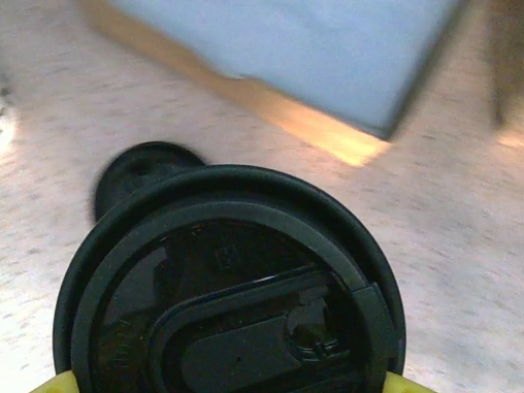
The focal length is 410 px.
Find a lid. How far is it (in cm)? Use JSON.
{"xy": [229, 322], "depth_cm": 8.9}
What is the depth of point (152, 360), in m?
0.087
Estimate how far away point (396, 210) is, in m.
0.279
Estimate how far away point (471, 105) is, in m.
0.282
